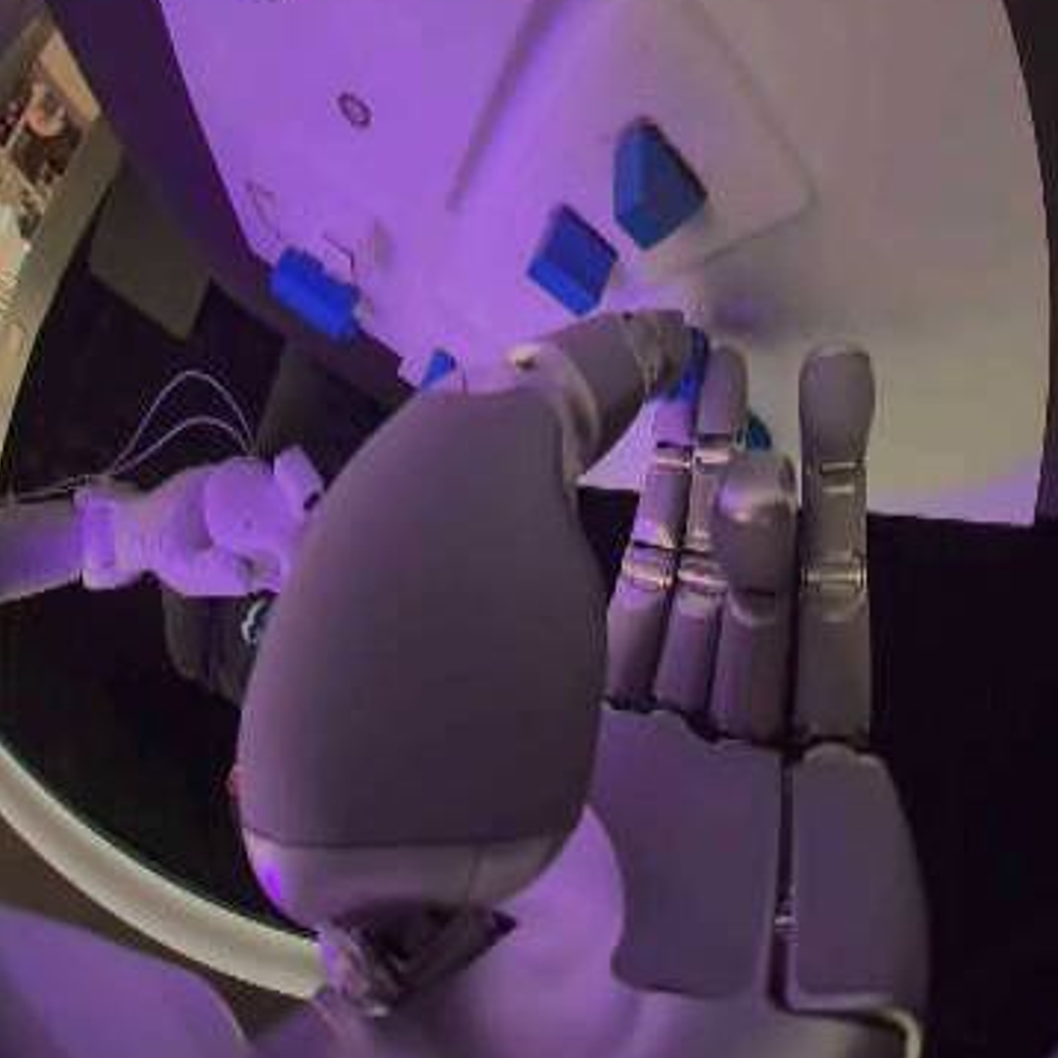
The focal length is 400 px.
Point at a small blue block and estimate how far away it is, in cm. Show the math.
Position in the image: (652, 193)
Edge pixels: (617, 147), (679, 226)
Size in pixels = √((679 − 617)² + (226 − 147)²) = 100 px
Physical size ≈ 2.0 cm
Distance from the camera = focal length × physical size ÷ size in pixels = 400 × 2.0 ÷ 100 = 8.0 cm
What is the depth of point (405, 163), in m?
0.11
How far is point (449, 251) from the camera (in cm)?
15.6
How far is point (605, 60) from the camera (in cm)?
6.6
